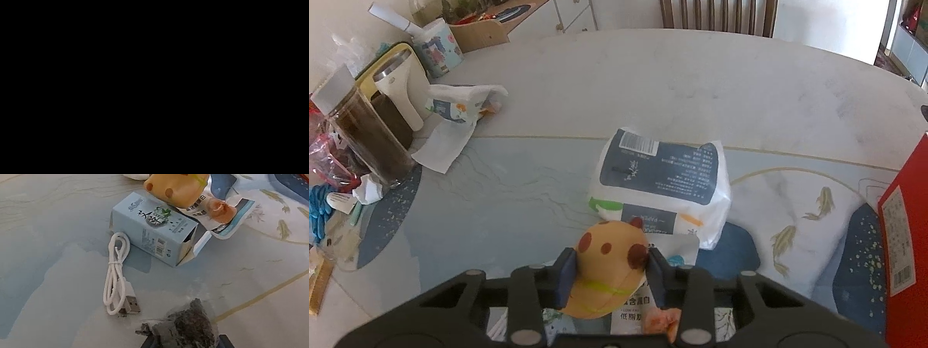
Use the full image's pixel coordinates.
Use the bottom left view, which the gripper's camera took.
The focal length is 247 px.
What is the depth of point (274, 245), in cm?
25.0
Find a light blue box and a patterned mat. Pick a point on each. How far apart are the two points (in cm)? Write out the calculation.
Light blue box: pixel (155, 228), depth: about 19.2 cm
Patterned mat: pixel (25, 246), depth: about 20.1 cm
Difference in the image plane: about 13.2 cm
Depth difference = 20.1 - 19.2 = 0.9 cm
Distance = sqrt(difference in the image plane^2 + depth difference^2) = sqrt(13.2^2 + 0.9^2) = 13.2 cm
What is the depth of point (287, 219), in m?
0.281
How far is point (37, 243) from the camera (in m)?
0.205
